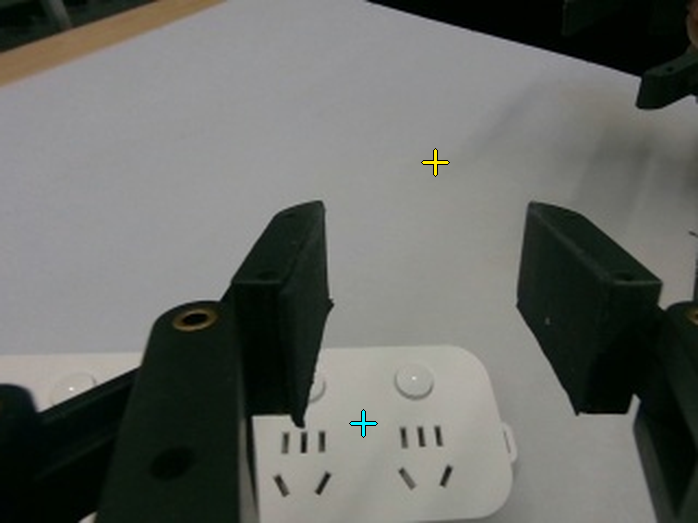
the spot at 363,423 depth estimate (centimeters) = 17.6
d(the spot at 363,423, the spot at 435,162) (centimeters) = 21.9
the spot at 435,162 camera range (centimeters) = 34.1
